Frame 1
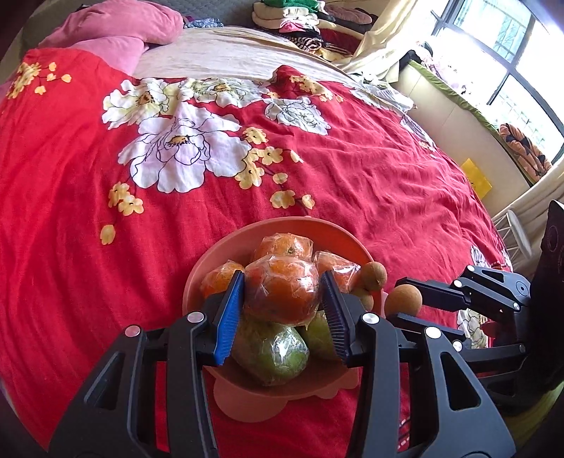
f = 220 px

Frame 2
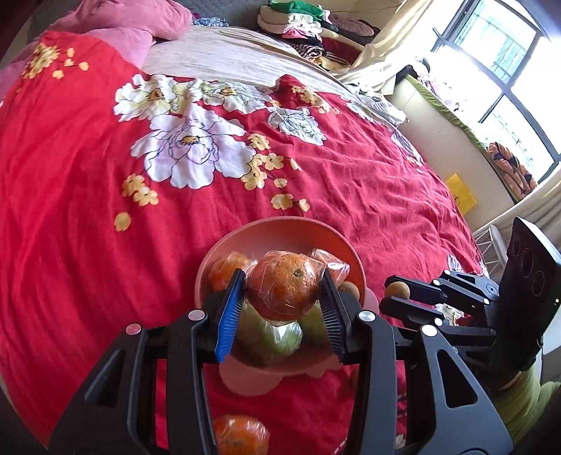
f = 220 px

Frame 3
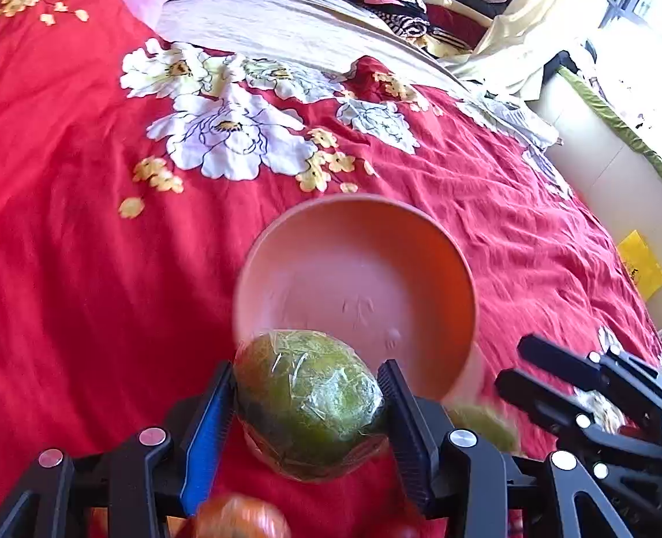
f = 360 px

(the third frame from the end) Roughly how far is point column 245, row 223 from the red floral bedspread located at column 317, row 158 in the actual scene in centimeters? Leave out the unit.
12.2
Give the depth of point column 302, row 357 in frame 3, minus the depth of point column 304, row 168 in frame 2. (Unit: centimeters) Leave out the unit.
-16.6
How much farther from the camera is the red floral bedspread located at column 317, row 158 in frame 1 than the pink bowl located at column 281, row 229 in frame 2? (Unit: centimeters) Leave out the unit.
4.7
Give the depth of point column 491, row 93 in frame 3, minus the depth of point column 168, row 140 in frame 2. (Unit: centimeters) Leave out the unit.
126.7
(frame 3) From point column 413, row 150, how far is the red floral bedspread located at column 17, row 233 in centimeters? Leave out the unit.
39.4
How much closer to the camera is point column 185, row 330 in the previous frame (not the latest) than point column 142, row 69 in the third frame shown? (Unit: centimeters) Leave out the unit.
25.4
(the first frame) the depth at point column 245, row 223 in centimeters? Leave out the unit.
18.2
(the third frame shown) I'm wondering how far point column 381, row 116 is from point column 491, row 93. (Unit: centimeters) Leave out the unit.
148.7
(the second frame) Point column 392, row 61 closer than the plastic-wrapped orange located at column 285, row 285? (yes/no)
No.
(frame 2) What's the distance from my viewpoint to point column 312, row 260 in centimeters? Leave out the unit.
11.7
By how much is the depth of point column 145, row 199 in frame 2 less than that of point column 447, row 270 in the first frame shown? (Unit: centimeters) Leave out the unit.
3.0
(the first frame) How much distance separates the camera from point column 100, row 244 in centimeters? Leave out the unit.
12.8
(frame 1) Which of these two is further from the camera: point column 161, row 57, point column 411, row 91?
point column 411, row 91
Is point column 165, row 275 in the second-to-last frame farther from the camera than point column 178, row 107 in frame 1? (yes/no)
No.
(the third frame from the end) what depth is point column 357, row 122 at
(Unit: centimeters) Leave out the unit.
36.0
